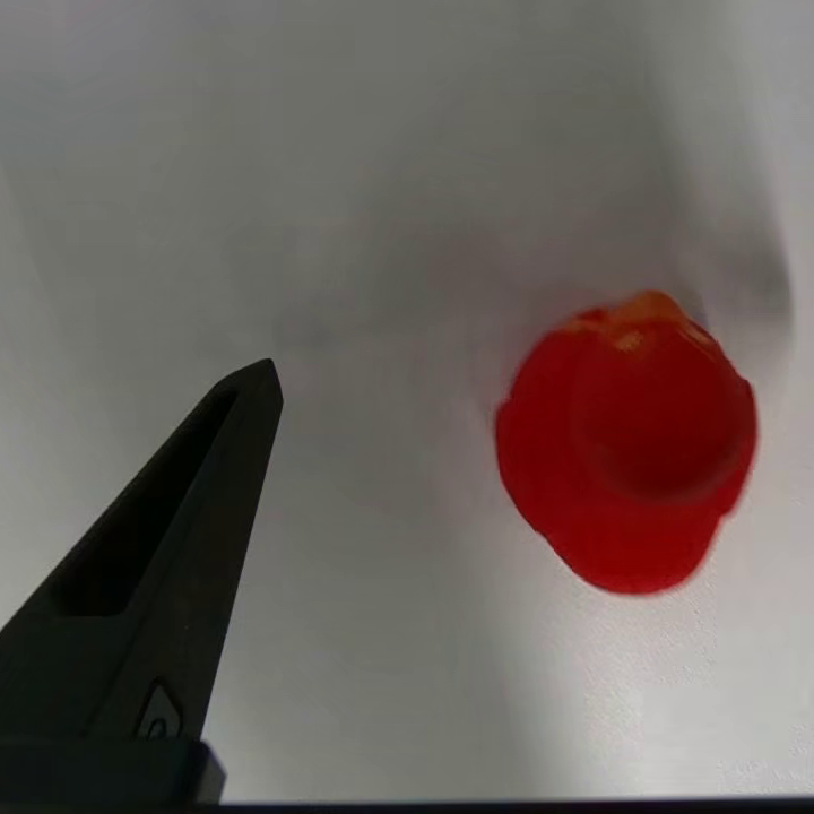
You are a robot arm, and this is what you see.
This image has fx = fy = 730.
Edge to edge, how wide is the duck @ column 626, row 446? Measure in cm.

That'd be about 4.2 cm.

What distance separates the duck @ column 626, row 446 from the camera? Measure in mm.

Roughly 101 mm from the viewpoint.

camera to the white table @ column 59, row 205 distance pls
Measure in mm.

It's roughly 124 mm from the lens.

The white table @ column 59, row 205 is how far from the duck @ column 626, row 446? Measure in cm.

Just about 10.4 cm.

